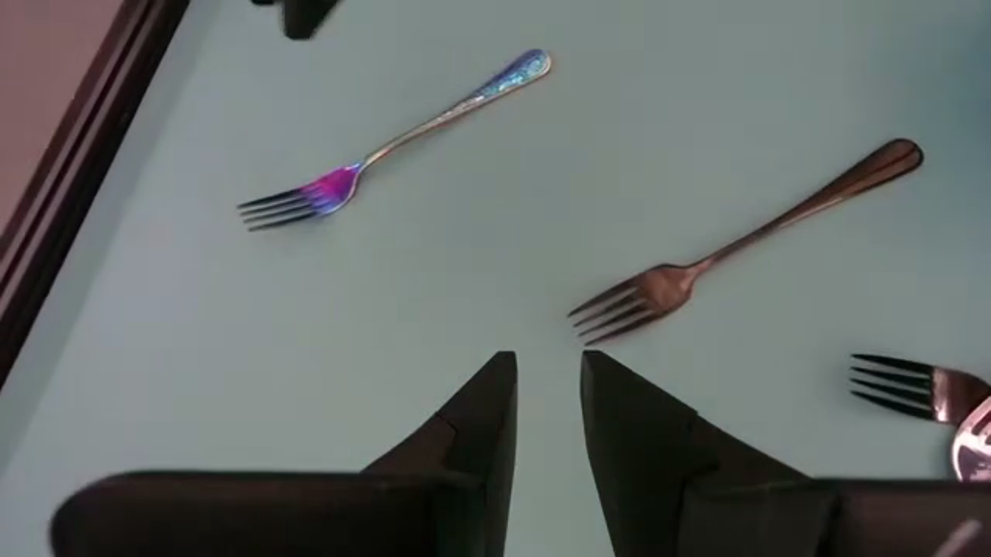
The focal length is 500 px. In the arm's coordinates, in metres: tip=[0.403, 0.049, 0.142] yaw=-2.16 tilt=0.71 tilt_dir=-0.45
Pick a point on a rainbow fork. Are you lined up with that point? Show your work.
Rainbow fork: pixel (395, 143)
Going straight down, the gripper lands at: (558, 424)
Error right in the image: about -0.093 m
Error up in the image: about 0.168 m
Image right, in the arm's axes = (cos(yaw), sin(yaw)) = (cos(-2.16), sin(-2.16)) = (-0.556, -0.831)
Image up, in the arm's axes = (-sin(yaw), cos(yaw)) = (0.831, -0.556)
Move = error right * image right + error up * image up = -0.093 * (-0.556, -0.831) + 0.168 * (0.831, -0.556) = (0.191, -0.016) m
New position = tip + move = (0.403, 0.049) + (0.191, -0.016) = (0.594, 0.033) m
Length of the move = sqrt(0.191^2 + (-0.016)^2) = 0.192 m
Lined up (within 0.02 m)? 0.192 >= 0.02, so no
